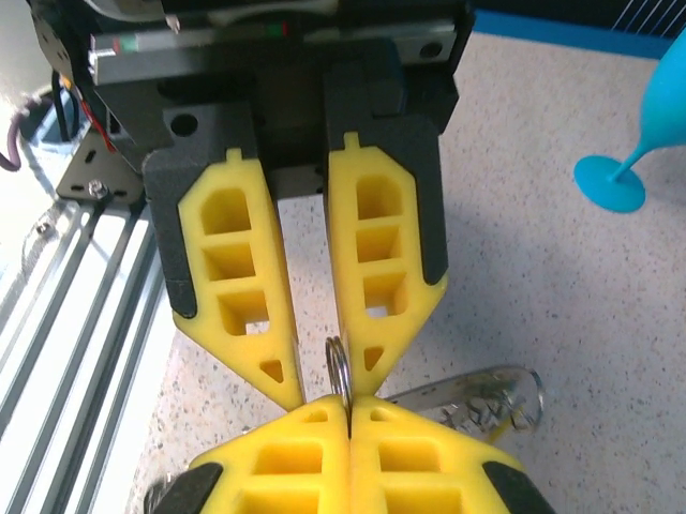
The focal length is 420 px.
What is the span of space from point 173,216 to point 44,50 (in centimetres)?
31.4

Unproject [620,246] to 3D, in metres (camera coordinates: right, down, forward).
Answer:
(0.258, -0.014, 0.389)

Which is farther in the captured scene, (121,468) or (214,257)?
(121,468)

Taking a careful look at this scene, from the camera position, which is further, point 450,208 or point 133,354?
point 450,208

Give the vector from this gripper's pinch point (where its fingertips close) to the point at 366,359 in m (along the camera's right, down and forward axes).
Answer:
(0.004, -0.011, 0.008)

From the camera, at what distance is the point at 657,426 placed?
30.8 centimetres

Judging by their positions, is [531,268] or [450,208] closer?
[531,268]

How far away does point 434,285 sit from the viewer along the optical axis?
0.332 ft

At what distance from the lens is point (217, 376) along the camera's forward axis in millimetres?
291

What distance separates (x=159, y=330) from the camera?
1.005ft

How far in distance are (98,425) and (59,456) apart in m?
0.025

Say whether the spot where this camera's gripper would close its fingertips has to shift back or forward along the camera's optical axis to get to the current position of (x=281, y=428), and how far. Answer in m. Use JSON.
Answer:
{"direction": "back", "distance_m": 0.019}

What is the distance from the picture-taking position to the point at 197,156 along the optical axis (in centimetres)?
9.7

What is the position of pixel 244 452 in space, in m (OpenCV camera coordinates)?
(-0.016, 0.031, 0.067)

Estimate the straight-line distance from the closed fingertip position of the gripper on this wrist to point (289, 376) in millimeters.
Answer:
17

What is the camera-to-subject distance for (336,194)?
0.323ft

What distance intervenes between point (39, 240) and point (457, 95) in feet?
1.114

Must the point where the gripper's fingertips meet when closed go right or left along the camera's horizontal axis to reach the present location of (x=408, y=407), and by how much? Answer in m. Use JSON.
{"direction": "right", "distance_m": 0.044}

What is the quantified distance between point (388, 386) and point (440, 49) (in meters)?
0.238

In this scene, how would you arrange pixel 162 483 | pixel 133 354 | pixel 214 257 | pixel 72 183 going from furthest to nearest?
pixel 72 183 > pixel 133 354 > pixel 162 483 > pixel 214 257

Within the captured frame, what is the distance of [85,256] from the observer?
0.325 meters

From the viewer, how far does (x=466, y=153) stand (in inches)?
16.85

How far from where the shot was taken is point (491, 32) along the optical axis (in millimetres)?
556

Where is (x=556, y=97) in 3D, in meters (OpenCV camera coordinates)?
(0.251, -0.194, 0.493)

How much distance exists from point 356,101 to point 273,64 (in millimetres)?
21

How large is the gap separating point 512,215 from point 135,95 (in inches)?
14.19

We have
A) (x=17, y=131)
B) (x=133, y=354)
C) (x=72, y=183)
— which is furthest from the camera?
(x=17, y=131)
